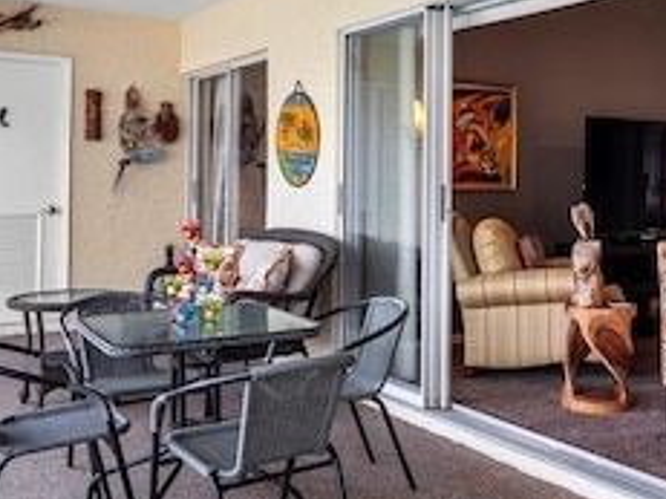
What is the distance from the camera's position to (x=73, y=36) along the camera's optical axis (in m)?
7.02

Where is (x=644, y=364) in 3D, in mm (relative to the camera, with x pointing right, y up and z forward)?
(2025, -741, 5593)

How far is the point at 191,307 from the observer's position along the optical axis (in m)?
3.49

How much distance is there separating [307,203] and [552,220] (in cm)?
226

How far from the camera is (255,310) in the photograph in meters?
3.62

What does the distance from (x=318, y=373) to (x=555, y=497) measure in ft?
4.51

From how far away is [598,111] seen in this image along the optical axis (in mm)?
6937

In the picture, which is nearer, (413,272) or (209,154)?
(413,272)

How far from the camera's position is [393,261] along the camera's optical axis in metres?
4.77

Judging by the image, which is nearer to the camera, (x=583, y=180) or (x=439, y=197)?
(x=439, y=197)

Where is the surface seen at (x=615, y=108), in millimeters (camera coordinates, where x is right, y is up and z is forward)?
(2322, 1159, 7000)

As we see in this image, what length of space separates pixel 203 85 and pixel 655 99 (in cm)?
375

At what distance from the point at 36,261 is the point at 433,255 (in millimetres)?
3885

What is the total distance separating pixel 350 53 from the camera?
5029mm

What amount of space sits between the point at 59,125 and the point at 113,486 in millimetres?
4173

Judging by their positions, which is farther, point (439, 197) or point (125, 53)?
point (125, 53)

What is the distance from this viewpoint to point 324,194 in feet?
17.4

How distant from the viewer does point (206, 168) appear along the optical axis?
729 cm

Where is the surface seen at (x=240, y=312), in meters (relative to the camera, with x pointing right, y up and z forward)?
(-0.35, -0.24, 3.53)

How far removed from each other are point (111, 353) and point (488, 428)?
191cm

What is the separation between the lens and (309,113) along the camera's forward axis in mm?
5354
